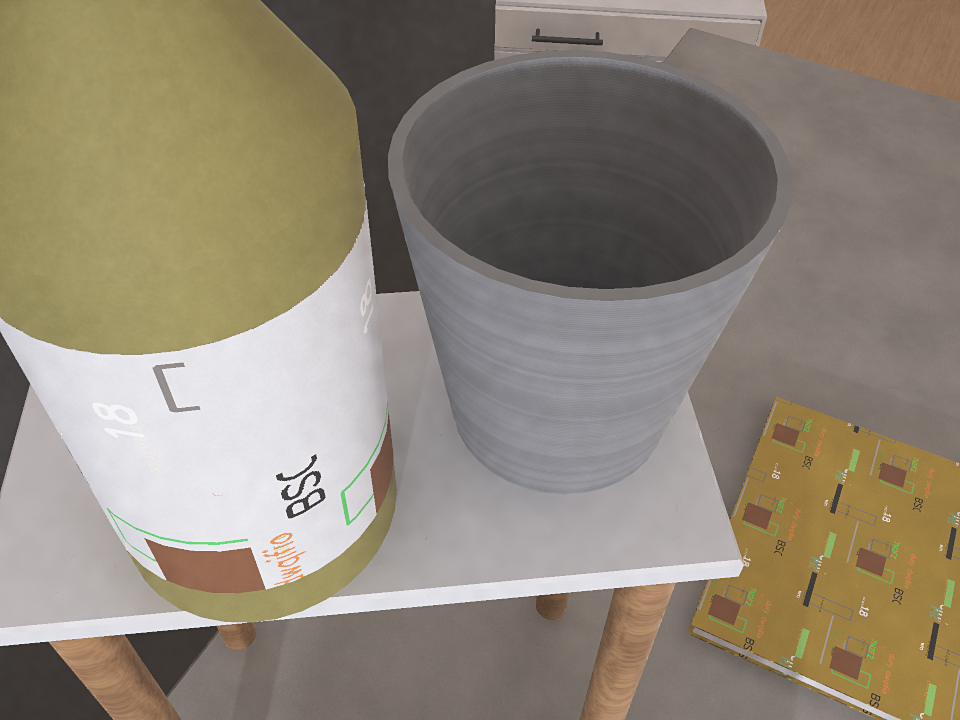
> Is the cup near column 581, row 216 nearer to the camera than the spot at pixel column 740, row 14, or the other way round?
the cup near column 581, row 216
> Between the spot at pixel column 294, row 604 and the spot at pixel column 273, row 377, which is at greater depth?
the spot at pixel column 294, row 604
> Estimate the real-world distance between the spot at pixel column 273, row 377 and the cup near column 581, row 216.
11.6 cm
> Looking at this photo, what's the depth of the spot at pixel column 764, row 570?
44.0 cm
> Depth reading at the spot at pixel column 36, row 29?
11.8 cm
